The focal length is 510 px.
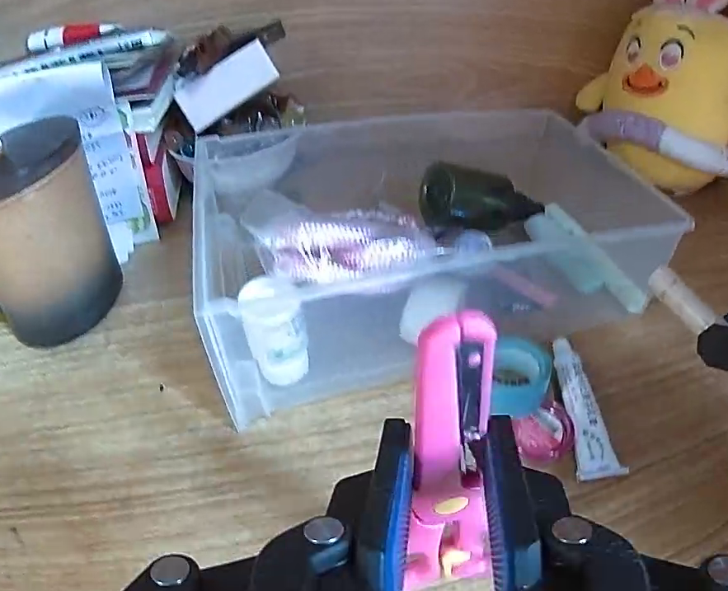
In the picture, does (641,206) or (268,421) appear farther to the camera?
(641,206)

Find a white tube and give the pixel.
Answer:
[586, 412]

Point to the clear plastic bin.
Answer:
[220,301]

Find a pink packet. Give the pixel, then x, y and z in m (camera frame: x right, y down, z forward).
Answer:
(334, 247), at (-0.012, -0.020, 0.209)

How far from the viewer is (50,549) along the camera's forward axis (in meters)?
0.181

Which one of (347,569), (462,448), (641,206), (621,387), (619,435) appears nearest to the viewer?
(347,569)

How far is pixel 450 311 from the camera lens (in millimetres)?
227

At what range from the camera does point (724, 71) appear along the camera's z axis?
1.003ft

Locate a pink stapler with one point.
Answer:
(452, 408)

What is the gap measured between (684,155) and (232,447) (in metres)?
0.372

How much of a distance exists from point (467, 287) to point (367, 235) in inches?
1.94

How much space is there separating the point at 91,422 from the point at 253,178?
0.192 metres

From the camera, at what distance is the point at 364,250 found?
0.210 meters

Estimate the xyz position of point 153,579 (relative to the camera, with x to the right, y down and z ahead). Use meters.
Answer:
(-0.035, 0.044, 0.066)

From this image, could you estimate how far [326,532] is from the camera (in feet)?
0.252

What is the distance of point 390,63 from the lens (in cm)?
41.4

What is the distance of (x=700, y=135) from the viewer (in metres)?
0.329

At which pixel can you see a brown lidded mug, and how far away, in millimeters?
(30,234), 225 millimeters

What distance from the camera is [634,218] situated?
0.922ft

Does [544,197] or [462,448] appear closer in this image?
[462,448]

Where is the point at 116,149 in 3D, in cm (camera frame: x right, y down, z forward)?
(-16.7, -9.5, 29.9)

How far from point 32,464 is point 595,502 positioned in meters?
0.279
